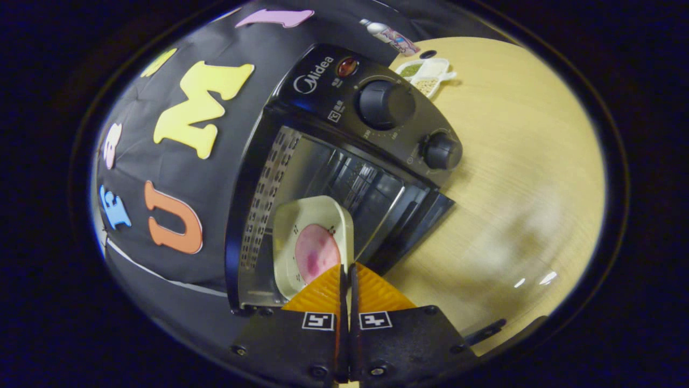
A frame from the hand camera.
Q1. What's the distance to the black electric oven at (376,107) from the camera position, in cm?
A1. around 8.0 centimetres

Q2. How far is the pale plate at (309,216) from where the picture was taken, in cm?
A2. around 19.3 centimetres

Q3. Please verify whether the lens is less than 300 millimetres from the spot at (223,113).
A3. no

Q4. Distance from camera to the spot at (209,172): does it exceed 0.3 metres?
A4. yes

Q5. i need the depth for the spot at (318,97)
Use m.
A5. around 0.076 metres

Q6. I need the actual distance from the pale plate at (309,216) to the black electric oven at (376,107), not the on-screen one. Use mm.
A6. around 149 millimetres

